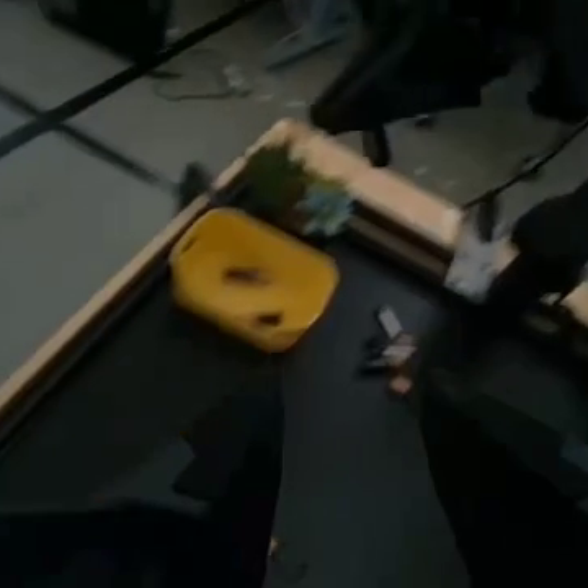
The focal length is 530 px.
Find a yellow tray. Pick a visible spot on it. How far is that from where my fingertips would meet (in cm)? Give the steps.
Where the fingertips would meet: pixel (349, 391), depth ≈ 11.0 cm
Yellow tray: pixel (255, 280), depth ≈ 58.3 cm
Ahead = object depth - fingertip depth = 58.3 - 11.0 = 47.3 cm
Right of the fingertips ≈ -6.0 cm
Down from the fingertips ≈ -4.0 cm
Total distance = sqrt(ahead^2 + right^2 + down^2) = sqrt(47.3^2 + (-6.0)^2 + (-4.0)^2) = 47.8 cm
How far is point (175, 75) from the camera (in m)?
2.234
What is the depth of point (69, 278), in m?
1.481
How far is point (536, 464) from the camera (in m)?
0.065
